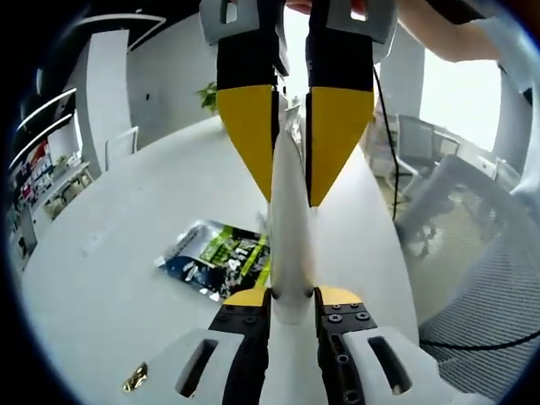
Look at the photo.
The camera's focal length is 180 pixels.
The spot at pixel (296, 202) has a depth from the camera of 6 centimetres.
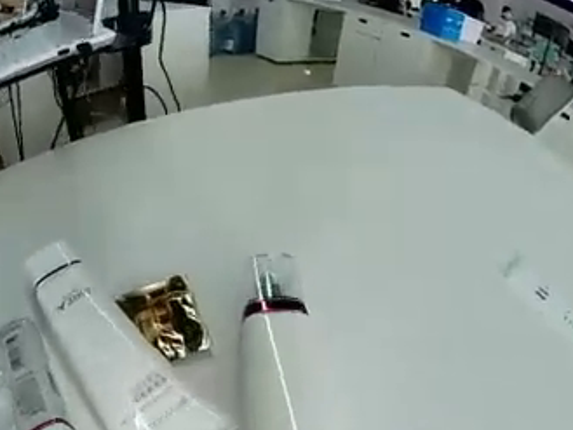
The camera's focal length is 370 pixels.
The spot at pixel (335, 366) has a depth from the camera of 21 centimetres.
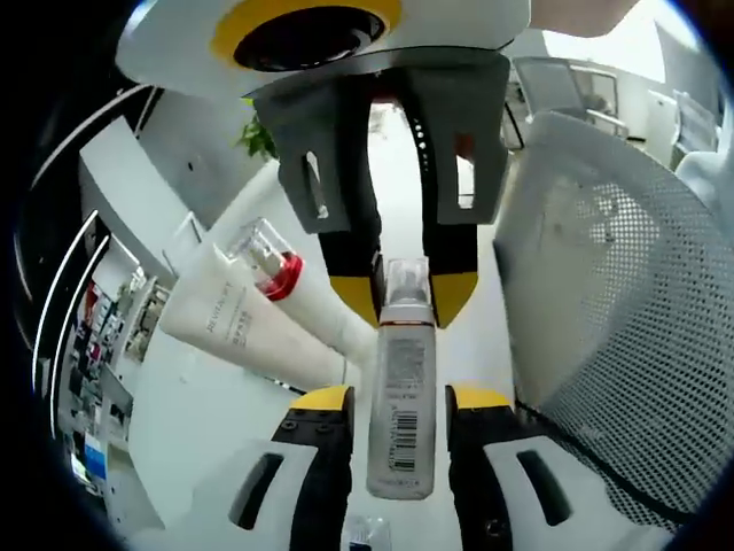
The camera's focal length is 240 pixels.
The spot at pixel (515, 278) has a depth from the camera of 23 centimetres.
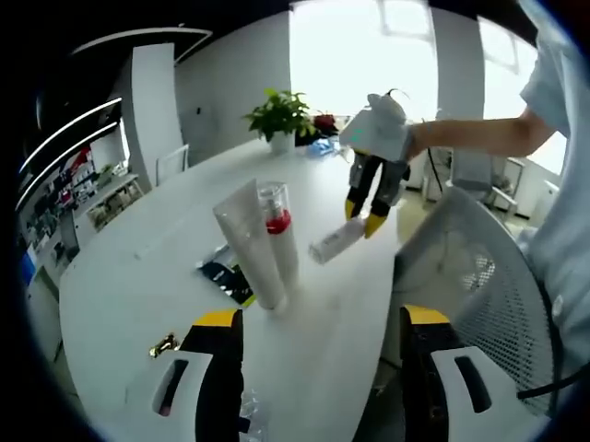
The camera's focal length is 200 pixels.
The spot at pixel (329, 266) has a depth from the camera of 33 centimetres.
